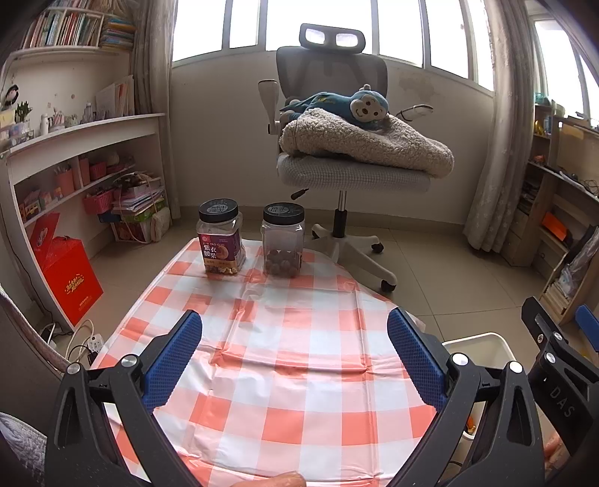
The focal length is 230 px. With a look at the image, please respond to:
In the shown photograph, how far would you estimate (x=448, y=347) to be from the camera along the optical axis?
358 mm

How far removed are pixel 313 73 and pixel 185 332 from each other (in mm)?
1084

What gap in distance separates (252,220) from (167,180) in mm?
613

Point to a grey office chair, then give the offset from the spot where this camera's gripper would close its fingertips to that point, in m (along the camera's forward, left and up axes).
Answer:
[336, 176], offset (0.410, -0.103, 0.211)

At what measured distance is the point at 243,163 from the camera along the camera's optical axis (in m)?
1.27

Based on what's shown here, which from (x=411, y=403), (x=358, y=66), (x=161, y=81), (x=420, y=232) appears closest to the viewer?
(x=411, y=403)

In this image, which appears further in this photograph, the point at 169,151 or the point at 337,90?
the point at 169,151

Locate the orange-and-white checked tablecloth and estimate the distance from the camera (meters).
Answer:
[292, 336], 0.399 meters

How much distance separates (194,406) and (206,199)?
1329mm

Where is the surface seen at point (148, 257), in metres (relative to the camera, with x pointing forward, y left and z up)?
(1.058, 0.783, -0.052)

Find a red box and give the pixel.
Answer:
(67, 274)

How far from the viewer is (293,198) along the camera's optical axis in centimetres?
84.1

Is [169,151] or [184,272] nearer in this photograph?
[184,272]

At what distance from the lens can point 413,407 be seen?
262mm

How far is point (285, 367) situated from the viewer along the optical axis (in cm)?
34.3

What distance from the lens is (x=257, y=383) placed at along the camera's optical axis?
314 mm

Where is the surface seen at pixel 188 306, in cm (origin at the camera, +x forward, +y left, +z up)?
(44.7, 22.8, -12.6)

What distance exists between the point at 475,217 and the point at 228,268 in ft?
4.67

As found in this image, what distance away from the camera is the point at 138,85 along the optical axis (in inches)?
34.56

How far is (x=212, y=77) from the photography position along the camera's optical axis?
1.01 metres
